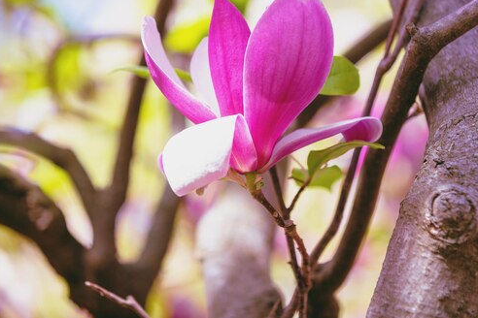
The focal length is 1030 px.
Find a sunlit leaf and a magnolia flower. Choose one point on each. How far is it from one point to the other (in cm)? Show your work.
Sunlit leaf: at (334, 153), depth ~ 53.4 cm
Magnolia flower: at (249, 89), depth ~ 50.2 cm
Offset in the image plane ~ 5.4 cm
Depth offset = 53.4 - 50.2 = 3.2 cm
Straight-line distance = sqrt(offset in the image plane**2 + depth offset**2) = sqrt(5.4**2 + 3.2**2) = 6.3 cm
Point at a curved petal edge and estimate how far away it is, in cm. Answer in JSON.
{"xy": [323, 133], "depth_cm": 52.1}
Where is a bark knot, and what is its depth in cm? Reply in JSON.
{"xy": [452, 215], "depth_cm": 46.3}
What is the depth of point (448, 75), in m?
0.547
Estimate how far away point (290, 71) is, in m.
0.500
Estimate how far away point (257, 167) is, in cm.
51.9
